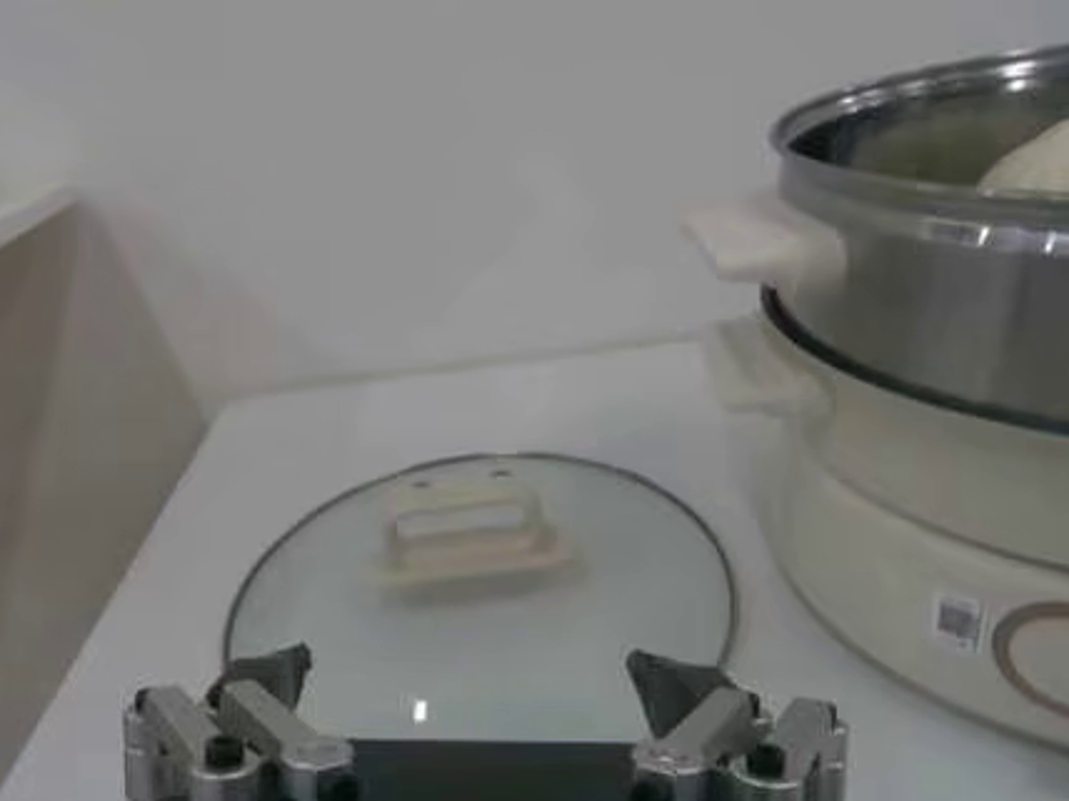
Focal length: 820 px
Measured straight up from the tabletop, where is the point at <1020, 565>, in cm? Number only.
8.8
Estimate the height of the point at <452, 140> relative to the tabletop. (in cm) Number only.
18.9
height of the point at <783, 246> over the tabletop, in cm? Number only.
19.3
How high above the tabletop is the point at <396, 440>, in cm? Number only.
0.0
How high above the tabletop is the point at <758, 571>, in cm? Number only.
0.0
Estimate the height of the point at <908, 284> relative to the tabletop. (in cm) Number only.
18.6
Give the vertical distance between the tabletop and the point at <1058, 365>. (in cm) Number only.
16.9
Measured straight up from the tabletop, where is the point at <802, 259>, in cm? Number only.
18.8
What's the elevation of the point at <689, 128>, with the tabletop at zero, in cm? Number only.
17.3
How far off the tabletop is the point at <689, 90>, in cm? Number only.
20.0
